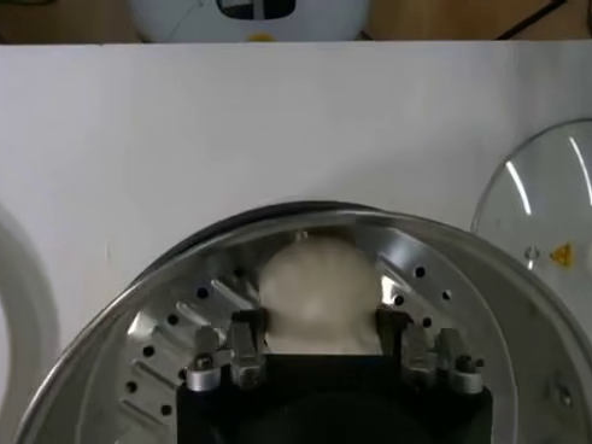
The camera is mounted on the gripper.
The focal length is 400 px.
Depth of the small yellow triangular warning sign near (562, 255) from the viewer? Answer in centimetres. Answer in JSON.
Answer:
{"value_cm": 41.7}
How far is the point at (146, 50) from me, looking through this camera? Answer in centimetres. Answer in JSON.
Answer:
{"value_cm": 35.7}
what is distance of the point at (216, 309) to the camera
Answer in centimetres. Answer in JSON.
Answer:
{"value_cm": 23.3}
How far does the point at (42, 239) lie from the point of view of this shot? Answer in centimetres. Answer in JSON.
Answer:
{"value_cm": 35.4}
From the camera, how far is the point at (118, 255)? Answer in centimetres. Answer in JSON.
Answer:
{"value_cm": 36.4}
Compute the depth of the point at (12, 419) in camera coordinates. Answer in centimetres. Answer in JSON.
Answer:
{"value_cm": 35.8}
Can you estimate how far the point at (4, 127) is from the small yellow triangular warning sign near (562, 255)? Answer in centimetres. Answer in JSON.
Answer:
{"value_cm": 55.7}
